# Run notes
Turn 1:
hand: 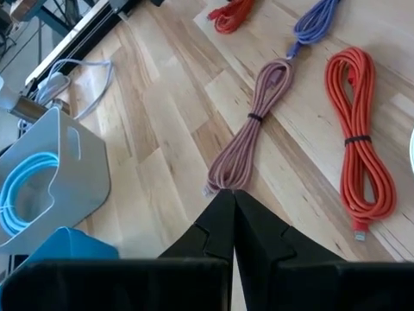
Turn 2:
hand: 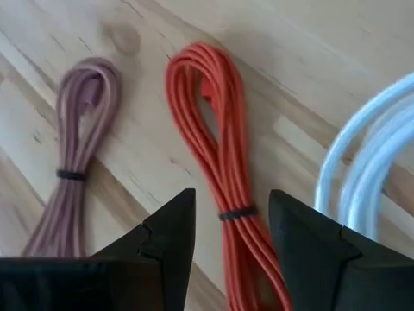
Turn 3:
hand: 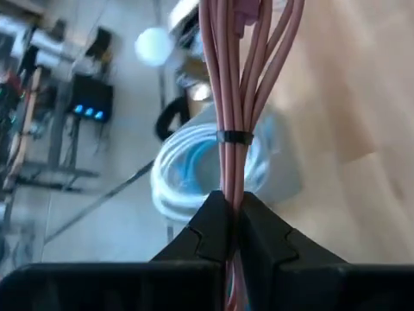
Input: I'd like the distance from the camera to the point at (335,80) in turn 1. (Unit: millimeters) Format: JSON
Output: {"value_mm": 252}
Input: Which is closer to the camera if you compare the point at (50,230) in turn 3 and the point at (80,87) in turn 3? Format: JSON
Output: {"value": "point at (80,87) in turn 3"}
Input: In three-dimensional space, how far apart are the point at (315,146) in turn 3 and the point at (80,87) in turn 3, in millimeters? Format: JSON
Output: {"value_mm": 3425}
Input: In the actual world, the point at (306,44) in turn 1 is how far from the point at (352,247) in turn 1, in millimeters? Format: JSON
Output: {"value_mm": 210}
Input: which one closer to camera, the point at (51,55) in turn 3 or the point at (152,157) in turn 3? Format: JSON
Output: {"value": "point at (152,157) in turn 3"}
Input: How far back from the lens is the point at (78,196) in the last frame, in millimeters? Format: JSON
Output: {"value_mm": 3750}
